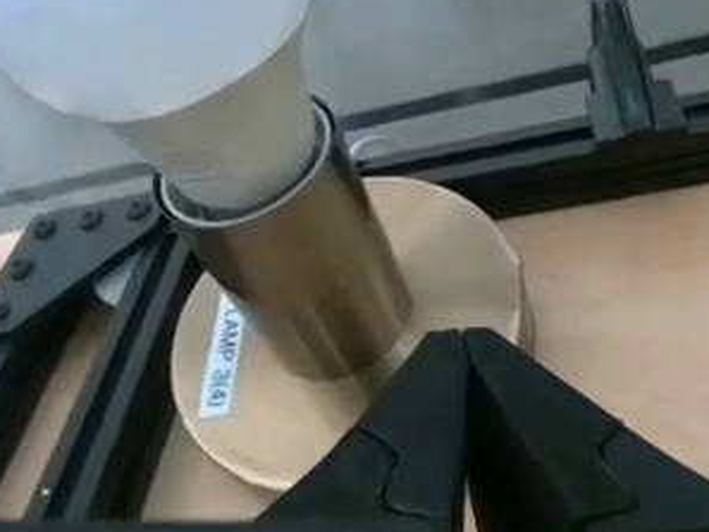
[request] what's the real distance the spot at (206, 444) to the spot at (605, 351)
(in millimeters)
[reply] Roughly 100 mm.
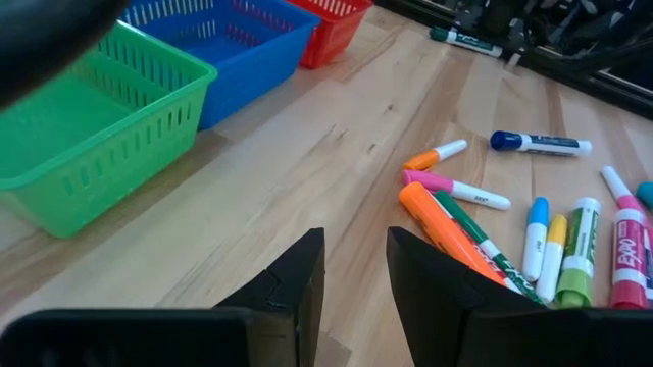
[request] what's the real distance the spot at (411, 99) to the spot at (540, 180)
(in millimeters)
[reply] Roughly 146 mm.
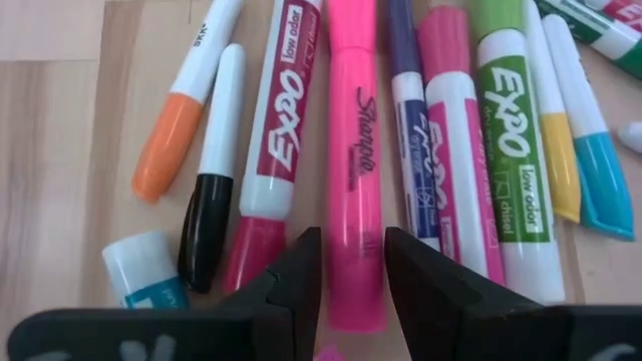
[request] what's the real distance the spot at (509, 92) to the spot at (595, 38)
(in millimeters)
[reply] Roughly 53 mm.
